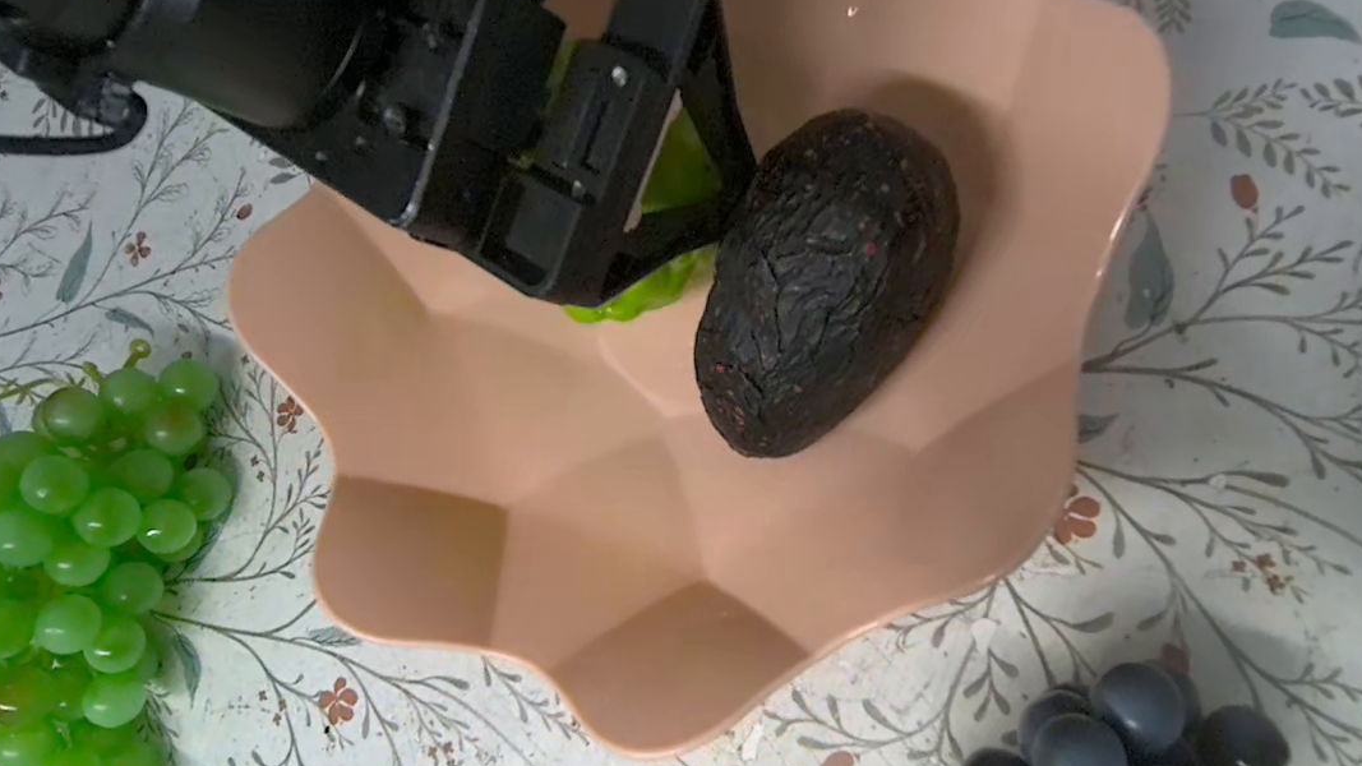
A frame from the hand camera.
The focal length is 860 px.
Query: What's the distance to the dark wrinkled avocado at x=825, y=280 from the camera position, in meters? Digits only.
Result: 0.212
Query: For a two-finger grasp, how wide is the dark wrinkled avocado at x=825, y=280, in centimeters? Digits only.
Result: 5.6
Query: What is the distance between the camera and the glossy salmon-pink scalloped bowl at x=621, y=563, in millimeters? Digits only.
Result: 254
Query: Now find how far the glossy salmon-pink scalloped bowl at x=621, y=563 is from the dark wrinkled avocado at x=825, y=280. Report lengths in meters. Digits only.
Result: 0.099
